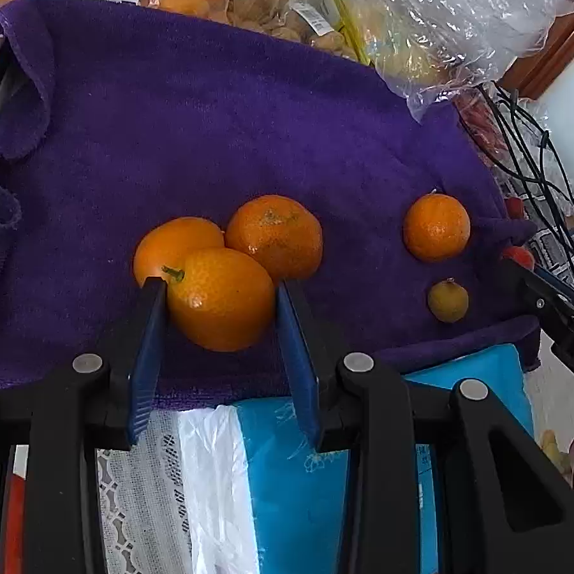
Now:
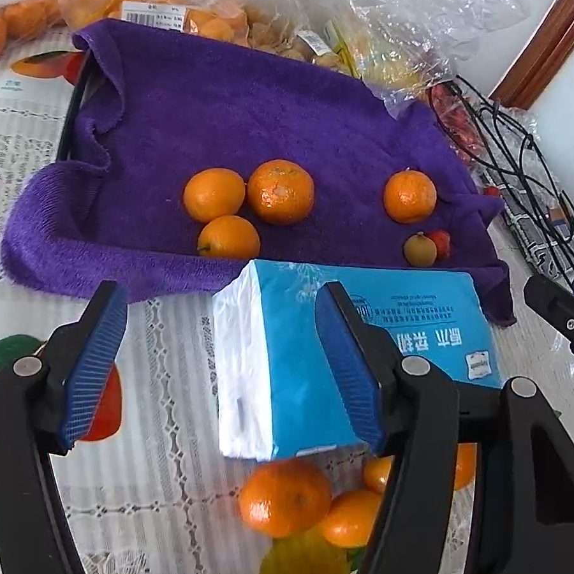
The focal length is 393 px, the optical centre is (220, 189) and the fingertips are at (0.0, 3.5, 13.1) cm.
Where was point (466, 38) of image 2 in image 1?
[529, 28]
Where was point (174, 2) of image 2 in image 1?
out of view
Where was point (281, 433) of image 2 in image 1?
out of view
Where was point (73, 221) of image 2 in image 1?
out of view
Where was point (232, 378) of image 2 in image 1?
[208, 536]
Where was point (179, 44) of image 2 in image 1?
[133, 22]
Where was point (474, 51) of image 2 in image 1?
[536, 47]
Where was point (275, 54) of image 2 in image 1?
[263, 33]
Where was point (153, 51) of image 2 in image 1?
[97, 32]
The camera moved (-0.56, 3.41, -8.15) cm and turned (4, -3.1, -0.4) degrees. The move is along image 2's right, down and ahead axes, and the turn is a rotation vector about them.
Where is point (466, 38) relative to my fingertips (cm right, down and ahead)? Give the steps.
Match in image 1: (529, 28)
Lens distortion: too large to triangulate
Depth ≈ 22.0 cm
Right of the camera ≈ 17.2 cm
Down from the camera ≈ -10.5 cm
Offset = (right, down, depth) − fingertips = (17.2, -10.5, 22.0) − (0.0, 3.5, 13.1) = (17.2, -14.0, 8.9) cm
Would closing now pinch that exact spot? no
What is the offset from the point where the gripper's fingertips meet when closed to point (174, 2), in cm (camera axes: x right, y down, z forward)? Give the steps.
Match in image 1: out of view, so can't triangulate
Depth ≈ 30.0 cm
Right of the camera ≈ -3.9 cm
Down from the camera ≈ -15.6 cm
Offset = (right, down, depth) − fingertips = (-3.9, -15.6, 30.0) − (0.0, 3.5, 13.1) = (-3.9, -19.1, 16.9) cm
Would closing now pinch that exact spot? no
